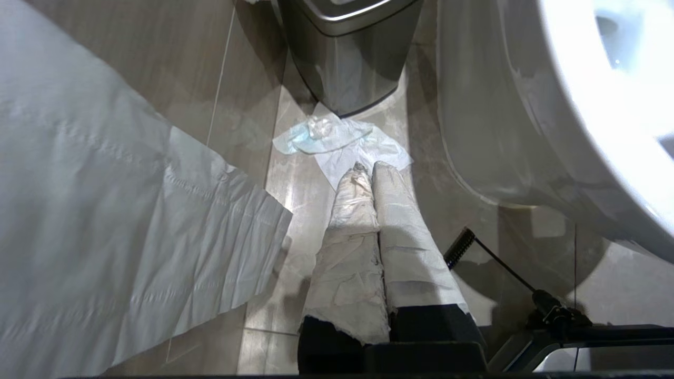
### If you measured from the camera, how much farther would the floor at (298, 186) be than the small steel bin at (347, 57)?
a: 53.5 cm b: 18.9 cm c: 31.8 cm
b

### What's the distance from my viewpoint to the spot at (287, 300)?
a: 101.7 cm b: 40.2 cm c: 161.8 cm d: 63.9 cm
d

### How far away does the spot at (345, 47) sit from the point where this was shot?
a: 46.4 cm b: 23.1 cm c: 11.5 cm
a

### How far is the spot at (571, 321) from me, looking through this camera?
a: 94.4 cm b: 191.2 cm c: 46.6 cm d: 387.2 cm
c

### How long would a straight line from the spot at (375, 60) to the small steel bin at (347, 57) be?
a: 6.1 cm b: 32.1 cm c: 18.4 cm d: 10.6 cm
a

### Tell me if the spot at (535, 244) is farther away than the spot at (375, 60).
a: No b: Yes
b

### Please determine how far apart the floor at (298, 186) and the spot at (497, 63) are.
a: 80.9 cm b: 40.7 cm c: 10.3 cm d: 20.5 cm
b

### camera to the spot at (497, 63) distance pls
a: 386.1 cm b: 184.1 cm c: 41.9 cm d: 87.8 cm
c

